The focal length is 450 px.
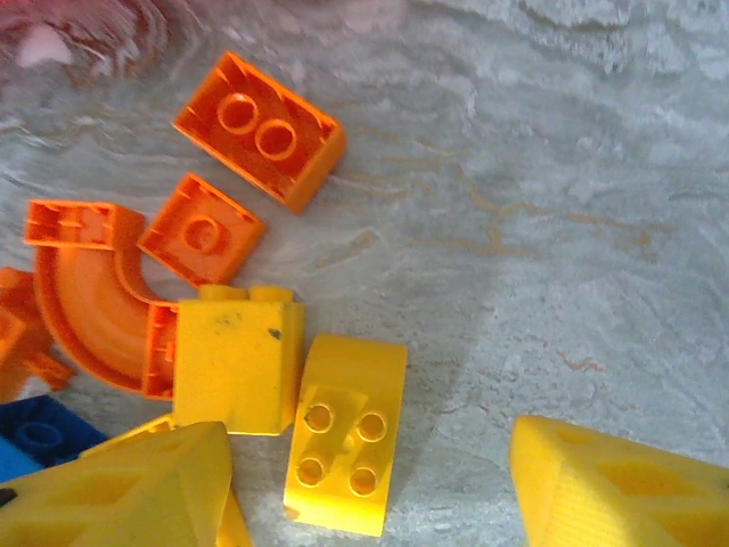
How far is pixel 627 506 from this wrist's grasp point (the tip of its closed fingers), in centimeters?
4.9

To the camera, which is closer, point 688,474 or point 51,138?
point 688,474

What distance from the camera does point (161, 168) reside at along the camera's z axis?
0.554 ft

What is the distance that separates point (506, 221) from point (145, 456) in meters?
0.131

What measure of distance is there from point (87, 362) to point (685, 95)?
9.11 inches

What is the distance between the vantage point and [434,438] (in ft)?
0.501

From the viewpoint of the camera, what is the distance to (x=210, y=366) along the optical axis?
12.9 centimetres

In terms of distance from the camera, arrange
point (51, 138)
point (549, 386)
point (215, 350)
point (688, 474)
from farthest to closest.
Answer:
point (51, 138) → point (549, 386) → point (215, 350) → point (688, 474)

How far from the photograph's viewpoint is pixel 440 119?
0.164 m

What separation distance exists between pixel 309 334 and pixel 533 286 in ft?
0.265

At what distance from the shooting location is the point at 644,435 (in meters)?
0.148

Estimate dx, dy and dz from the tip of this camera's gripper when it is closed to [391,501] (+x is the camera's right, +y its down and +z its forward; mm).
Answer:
(8, 43, 58)

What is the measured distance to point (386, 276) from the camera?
0.159m

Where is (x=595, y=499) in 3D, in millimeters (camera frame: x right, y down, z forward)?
(32, 31, 61)

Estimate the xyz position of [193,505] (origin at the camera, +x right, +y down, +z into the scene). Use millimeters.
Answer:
(-30, 40, 77)

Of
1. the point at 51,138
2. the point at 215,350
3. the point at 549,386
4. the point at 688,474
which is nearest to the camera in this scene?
the point at 688,474

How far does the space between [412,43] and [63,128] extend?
0.460 feet

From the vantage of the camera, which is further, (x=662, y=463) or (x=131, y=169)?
(x=131, y=169)

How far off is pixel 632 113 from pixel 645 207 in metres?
0.035

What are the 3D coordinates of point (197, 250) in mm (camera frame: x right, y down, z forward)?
(-58, -8, 154)

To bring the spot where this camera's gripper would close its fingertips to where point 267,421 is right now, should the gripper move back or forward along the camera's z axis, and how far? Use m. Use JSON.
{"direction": "forward", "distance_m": 0.033}

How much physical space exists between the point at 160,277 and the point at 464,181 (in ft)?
0.384

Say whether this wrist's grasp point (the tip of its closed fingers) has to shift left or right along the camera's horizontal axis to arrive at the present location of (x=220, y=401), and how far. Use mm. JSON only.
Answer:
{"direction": "left", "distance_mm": 43}

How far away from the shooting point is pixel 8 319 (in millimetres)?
148

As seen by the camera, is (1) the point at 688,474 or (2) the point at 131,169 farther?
(2) the point at 131,169

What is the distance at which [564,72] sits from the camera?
0.163m

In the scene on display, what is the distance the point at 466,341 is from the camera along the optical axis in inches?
6.11
